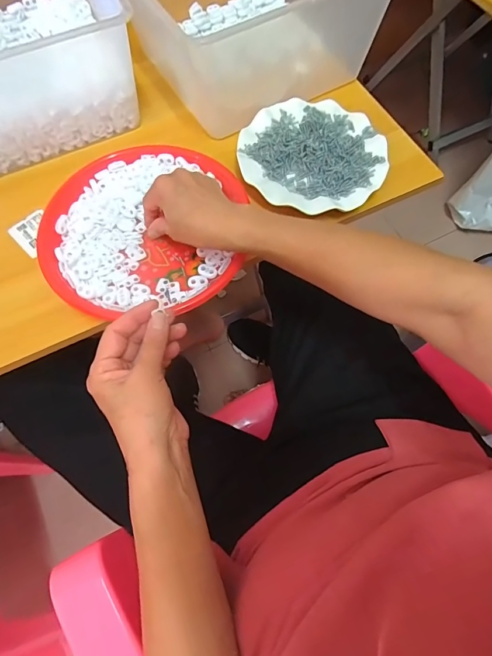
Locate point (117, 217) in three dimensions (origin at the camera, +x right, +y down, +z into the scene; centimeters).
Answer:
(-15.3, -13.1, 46.0)

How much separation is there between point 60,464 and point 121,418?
23.8 cm

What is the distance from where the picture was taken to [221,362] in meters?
0.91

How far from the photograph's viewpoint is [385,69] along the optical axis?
1051 millimetres

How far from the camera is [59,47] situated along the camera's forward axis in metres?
0.47

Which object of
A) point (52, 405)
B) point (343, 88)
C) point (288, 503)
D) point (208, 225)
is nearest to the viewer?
point (288, 503)

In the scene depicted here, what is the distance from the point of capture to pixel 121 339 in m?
0.33

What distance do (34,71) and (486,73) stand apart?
1134 mm

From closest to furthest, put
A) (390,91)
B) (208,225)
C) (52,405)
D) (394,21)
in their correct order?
(208,225) < (52,405) < (394,21) < (390,91)

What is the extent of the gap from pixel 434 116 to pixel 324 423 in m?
0.94

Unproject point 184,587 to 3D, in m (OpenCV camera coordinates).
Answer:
(-0.046, 0.193, 0.288)

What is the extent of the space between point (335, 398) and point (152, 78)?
0.52 meters

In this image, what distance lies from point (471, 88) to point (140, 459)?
1338 mm

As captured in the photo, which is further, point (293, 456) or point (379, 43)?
point (379, 43)

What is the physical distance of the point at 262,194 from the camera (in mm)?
455

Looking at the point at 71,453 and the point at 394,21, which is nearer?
the point at 71,453

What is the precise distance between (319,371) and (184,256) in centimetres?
22.1

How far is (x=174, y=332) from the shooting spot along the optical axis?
0.34m

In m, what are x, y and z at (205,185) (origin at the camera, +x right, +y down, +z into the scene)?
(-0.041, -0.144, 0.391)

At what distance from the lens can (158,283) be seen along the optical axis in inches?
17.14

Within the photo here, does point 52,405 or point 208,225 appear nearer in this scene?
point 208,225

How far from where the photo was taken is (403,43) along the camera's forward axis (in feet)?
3.17

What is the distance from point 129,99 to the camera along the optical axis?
49.0 cm
